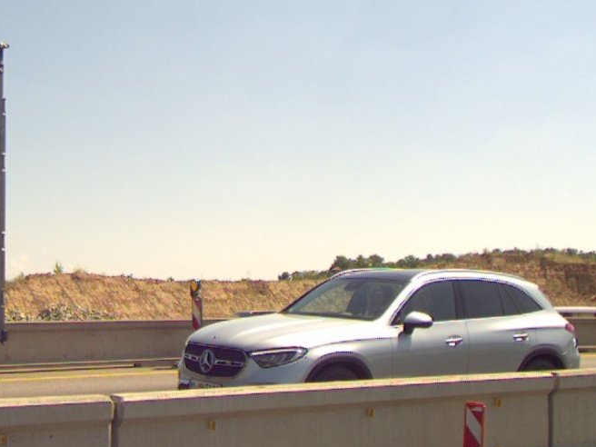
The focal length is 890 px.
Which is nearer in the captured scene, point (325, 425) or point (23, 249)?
point (325, 425)

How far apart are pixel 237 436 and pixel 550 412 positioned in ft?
10.4

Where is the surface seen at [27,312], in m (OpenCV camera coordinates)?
(-2.95, 0.92, 9.43)

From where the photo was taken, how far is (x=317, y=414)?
6051 millimetres

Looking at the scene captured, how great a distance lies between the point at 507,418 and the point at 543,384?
46 cm

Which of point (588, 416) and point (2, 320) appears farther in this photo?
point (2, 320)

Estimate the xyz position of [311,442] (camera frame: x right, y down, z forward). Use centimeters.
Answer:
(7, 141, 603)

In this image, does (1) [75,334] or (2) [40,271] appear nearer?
(2) [40,271]

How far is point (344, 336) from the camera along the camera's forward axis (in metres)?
8.64

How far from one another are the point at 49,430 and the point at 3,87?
5.67 meters

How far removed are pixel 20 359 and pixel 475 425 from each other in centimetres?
522

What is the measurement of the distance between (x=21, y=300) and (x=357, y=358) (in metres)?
3.67

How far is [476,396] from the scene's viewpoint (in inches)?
264

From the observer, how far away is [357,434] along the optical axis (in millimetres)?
6261

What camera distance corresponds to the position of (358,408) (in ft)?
20.4

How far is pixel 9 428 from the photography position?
15.0 ft

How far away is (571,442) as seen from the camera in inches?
308

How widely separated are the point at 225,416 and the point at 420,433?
5.50 ft

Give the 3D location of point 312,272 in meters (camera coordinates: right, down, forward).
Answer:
(1.03, 4.11, 80.30)

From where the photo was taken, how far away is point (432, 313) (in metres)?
9.34

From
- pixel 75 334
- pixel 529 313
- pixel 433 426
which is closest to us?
pixel 433 426

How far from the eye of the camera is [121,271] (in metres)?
68.2

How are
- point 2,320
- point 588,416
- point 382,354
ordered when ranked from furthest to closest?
point 2,320 > point 382,354 > point 588,416
